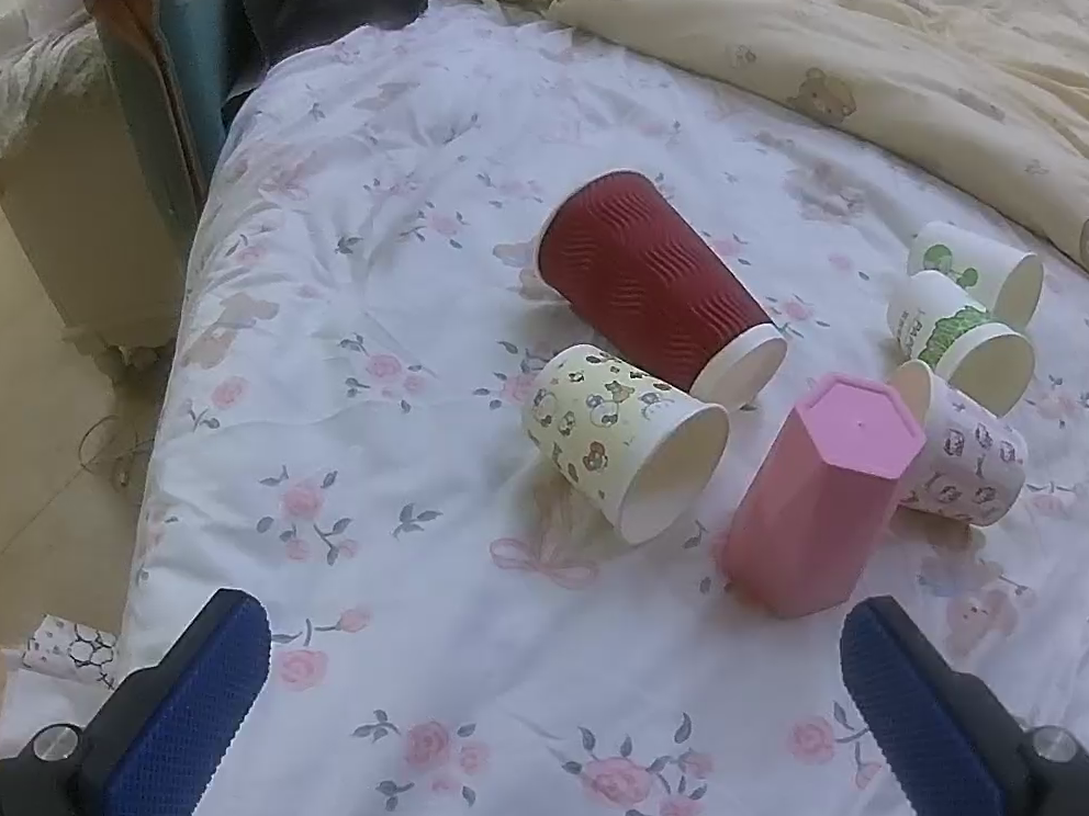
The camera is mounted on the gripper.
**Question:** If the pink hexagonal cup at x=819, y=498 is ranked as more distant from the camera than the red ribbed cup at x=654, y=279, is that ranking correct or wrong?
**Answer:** Wrong

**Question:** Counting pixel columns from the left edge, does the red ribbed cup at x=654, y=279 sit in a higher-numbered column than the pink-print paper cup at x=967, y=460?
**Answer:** No

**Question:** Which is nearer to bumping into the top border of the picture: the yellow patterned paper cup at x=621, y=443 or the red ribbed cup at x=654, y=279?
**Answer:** The red ribbed cup

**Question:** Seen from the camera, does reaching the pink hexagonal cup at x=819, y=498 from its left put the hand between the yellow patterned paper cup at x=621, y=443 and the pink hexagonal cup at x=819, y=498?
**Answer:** Yes

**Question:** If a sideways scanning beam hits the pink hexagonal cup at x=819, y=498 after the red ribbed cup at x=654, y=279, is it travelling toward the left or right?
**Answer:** Right

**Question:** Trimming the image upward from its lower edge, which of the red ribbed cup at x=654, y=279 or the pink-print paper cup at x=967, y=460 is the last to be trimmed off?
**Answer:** The red ribbed cup

